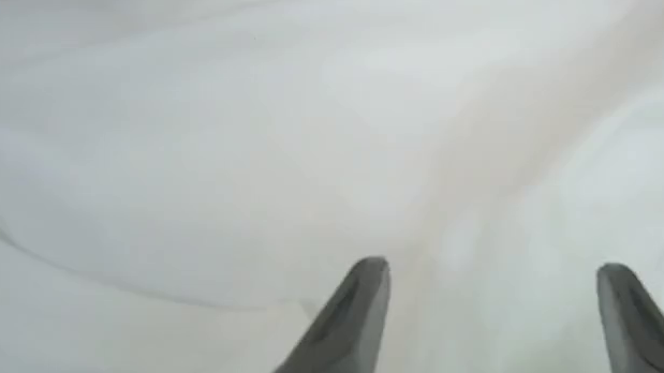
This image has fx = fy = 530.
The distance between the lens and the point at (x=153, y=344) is 17.3 centimeters.
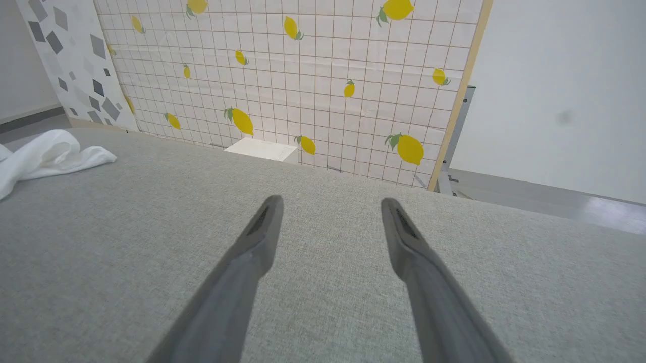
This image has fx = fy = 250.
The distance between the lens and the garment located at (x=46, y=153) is 25.7 centimeters.
